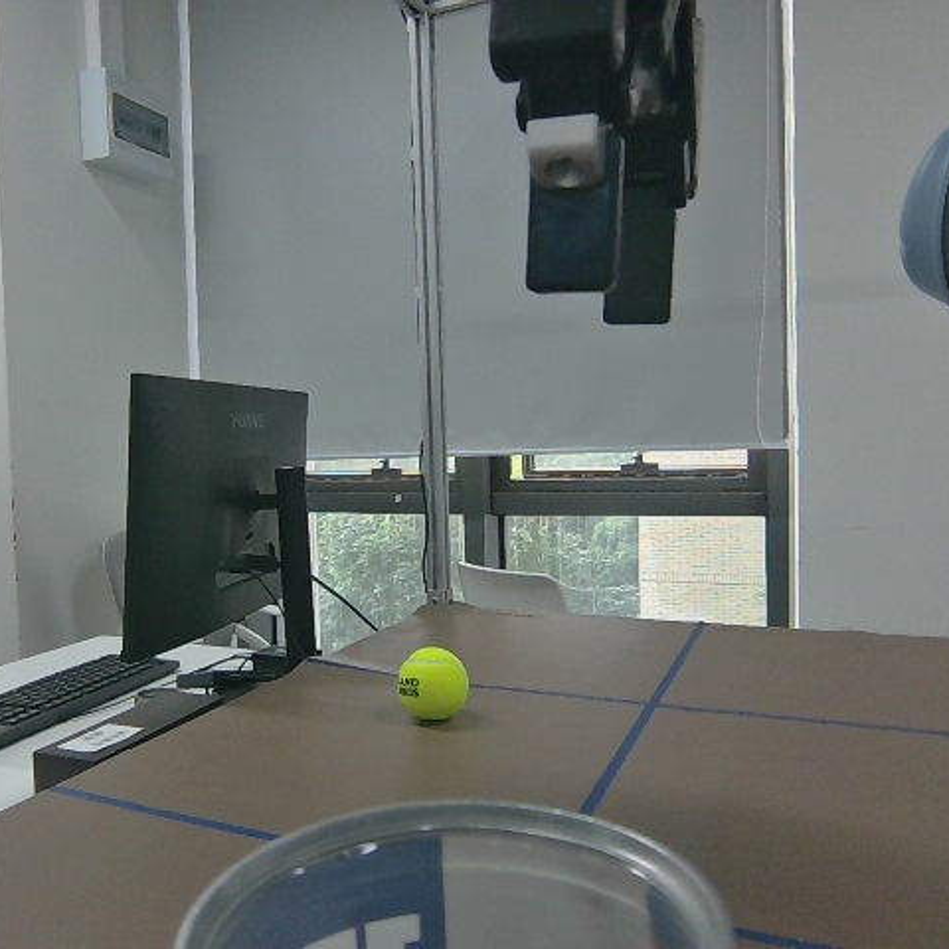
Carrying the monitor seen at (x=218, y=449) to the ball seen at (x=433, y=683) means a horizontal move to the right in the frame.
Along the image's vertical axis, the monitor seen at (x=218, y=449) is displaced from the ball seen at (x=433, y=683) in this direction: up.
